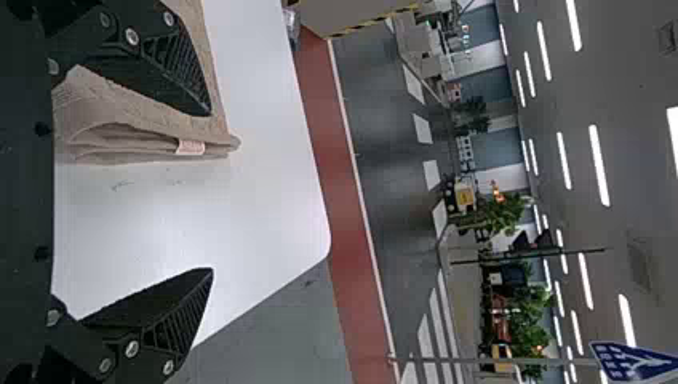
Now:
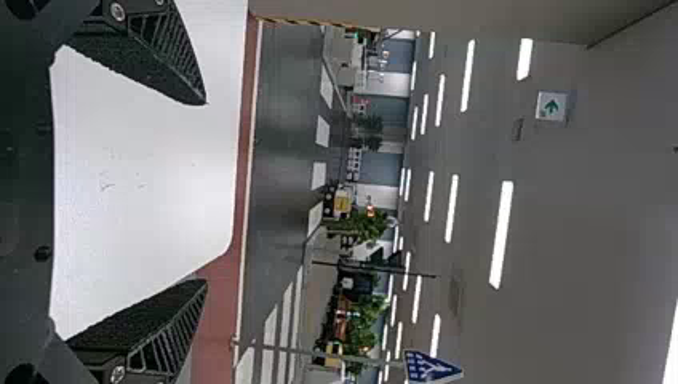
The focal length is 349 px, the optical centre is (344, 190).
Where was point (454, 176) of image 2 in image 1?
[591, 127]
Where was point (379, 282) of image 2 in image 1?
[533, 270]
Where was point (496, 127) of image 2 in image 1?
[632, 49]
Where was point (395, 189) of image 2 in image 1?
[520, 166]
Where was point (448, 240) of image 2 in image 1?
[607, 203]
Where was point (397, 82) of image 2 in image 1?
[487, 53]
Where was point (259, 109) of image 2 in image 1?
[352, 125]
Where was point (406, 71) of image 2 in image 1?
[494, 37]
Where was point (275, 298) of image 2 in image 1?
[422, 309]
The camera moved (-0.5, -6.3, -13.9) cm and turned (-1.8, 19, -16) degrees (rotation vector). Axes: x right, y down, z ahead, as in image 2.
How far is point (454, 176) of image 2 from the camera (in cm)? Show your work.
In image 1: (591, 127)
Lens distortion: small
Corrected for the turn = (591, 127) rotated by (1.8, -19, 16) degrees = (455, 172)
Disparity in y = 172 - 176 = -4 px, too small to triangulate
Depth: about 661.1 cm
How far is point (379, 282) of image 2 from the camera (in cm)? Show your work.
In image 1: (533, 270)
Lens distortion: small
Corrected for the turn = (533, 270) rotated by (1.8, -19, 16) degrees = (379, 280)
Disparity in y = 280 - 282 = -2 px, too small to triangulate
Depth: about 1309.8 cm
